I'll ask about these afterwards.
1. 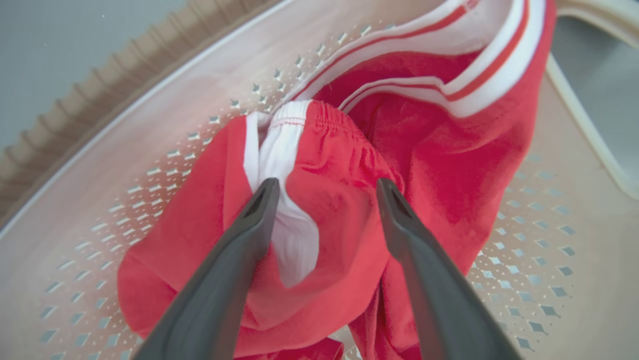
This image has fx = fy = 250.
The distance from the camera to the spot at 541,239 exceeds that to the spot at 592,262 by 1 in.
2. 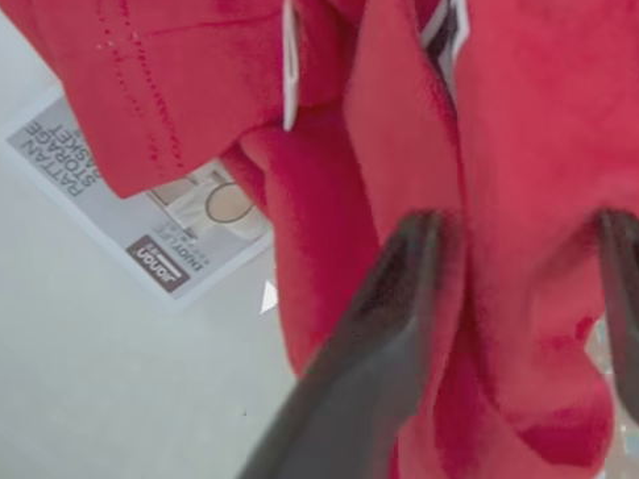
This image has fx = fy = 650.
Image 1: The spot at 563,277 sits 5 in from the camera.
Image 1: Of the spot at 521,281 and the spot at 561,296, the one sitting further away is the spot at 521,281.
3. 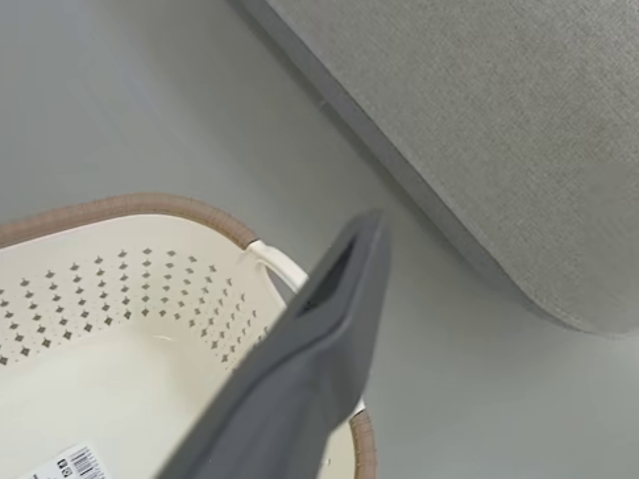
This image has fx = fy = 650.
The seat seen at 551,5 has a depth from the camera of 13 in.
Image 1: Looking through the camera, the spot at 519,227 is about 6 in away.
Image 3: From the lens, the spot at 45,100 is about 22 in away.
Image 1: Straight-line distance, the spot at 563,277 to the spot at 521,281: 1 in.
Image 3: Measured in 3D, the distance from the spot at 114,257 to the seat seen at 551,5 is 11 in.
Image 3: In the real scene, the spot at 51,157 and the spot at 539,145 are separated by 14 in, point to point.
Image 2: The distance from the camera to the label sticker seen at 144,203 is 7 in.
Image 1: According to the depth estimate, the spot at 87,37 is 6 in from the camera.
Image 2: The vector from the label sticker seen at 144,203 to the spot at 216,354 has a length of 2 in.
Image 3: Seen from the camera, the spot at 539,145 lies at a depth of 15 in.
